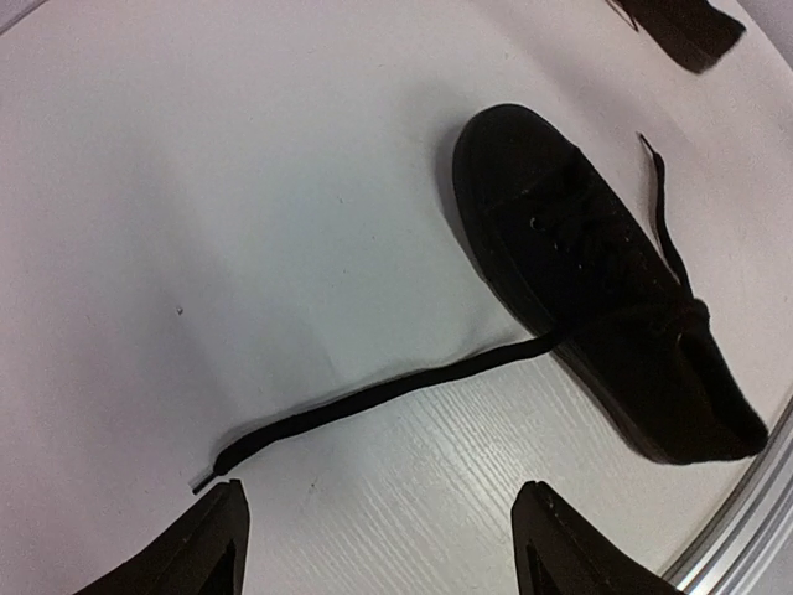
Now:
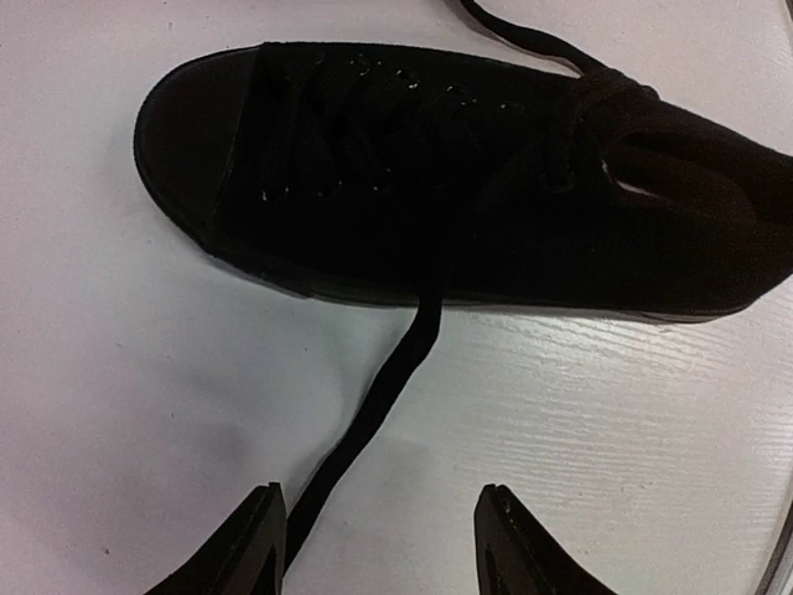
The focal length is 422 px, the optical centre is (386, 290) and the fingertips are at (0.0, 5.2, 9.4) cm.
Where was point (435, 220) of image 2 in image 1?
[592, 302]
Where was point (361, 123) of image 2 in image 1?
[600, 235]
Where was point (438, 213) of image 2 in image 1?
[596, 301]
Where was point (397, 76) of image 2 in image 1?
[625, 228]
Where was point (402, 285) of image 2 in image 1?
[554, 321]
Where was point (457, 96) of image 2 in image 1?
[642, 260]
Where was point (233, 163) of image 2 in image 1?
[528, 191]
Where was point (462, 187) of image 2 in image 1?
[616, 299]
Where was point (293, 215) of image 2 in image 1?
[535, 242]
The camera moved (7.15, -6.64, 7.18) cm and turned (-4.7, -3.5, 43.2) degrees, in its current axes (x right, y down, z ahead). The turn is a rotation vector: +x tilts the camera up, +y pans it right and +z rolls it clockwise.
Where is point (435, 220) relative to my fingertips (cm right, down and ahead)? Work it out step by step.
Same point in image 1: (592, 302)
Lens distortion: too large to triangulate
Depth by eye ≈ 11.4 cm
Right of the camera = (x − centre x) × depth / focal length = (435 − 386) × 11.4 / 422 = 1.3 cm
Down from the camera = (y − centre y) × depth / focal length = (220 − 290) × 11.4 / 422 = -1.9 cm
From the fingertips = (right, down, depth) − fingertips = (1.3, -1.9, 11.4) − (0.0, 5.2, 9.4) = (1.3, -7.1, 2.0) cm
Would the fingertips close on that exact spot? no
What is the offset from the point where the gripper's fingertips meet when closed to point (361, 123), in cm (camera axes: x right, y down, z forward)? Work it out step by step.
Same point in image 1: (600, 235)
Lens distortion: too large to triangulate
Depth by eye ≈ 11.1 cm
Right of the camera ≈ -0.7 cm
Down from the camera ≈ -4.6 cm
From the fingertips = (right, down, depth) − fingertips = (-0.7, -4.6, 11.1) − (0.0, 5.2, 9.4) = (-0.7, -9.8, 1.7) cm
Would the fingertips close on that exact spot? no
